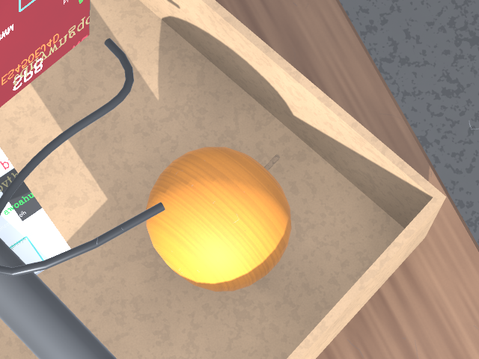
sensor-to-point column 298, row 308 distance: 77.0 cm.
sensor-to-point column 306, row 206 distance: 78.5 cm.
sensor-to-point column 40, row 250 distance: 71.6 cm.
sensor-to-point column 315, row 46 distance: 81.1 cm.
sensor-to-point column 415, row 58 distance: 176.3 cm.
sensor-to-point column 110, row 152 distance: 79.1 cm.
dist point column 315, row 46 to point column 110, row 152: 11.9 cm.
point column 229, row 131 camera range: 79.5 cm.
